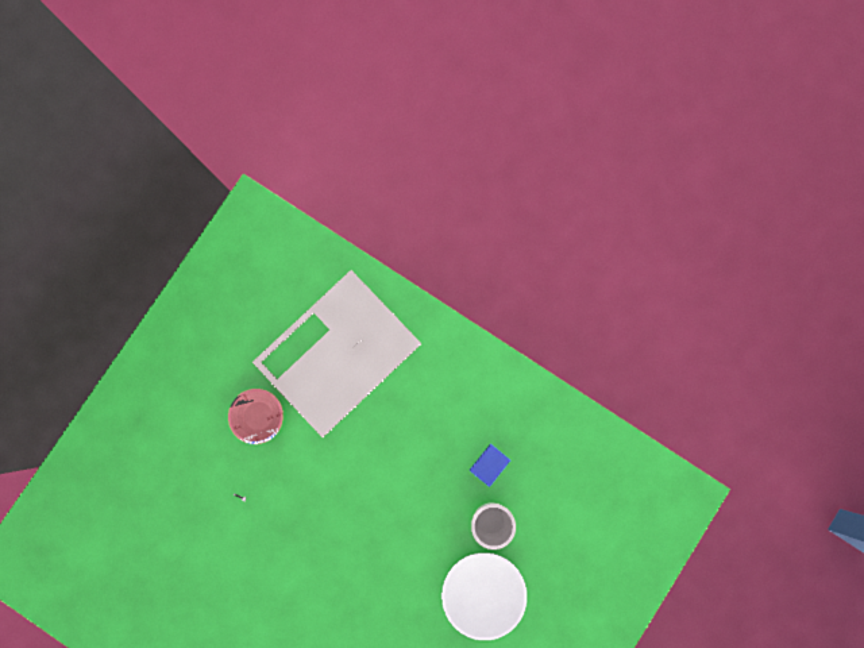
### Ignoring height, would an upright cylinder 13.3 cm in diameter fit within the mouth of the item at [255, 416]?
no

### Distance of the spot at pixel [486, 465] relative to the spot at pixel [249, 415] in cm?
37.9

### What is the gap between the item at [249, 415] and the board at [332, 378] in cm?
1.5

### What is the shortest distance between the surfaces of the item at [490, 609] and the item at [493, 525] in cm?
1.6

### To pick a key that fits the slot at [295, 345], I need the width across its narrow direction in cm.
3.9

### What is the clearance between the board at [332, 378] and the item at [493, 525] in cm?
24.3

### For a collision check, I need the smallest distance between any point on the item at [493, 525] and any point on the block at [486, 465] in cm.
2.3

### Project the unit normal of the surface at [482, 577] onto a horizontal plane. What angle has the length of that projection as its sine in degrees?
1

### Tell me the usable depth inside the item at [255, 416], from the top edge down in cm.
1.9

